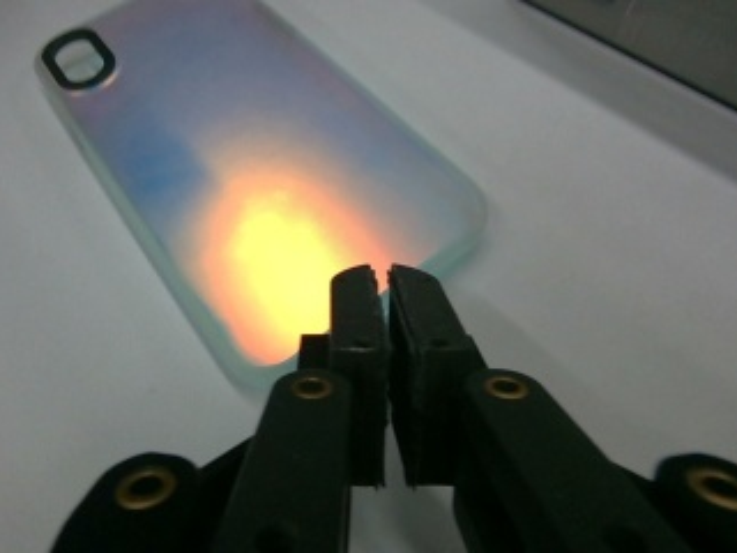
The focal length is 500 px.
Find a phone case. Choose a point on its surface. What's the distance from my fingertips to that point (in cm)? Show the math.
Where the fingertips would meet: pixel (377, 305), depth ≈ 11.2 cm
Phone case: pixel (275, 187), depth ≈ 14.1 cm
Forward = object depth - fingertip depth = 14.1 - 11.2 = 2.9 cm
Right of the fingertips ≈ -2.6 cm
Down from the fingertips ≈ -3.1 cm
Distance = sqrt(forward^2 + right^2 + down^2) = sqrt(2.9^2 + (-2.6)^2 + (-3.1)^2) = 5.0 cm
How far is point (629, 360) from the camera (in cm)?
11.0
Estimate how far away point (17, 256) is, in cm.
13.6
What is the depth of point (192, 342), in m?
0.12
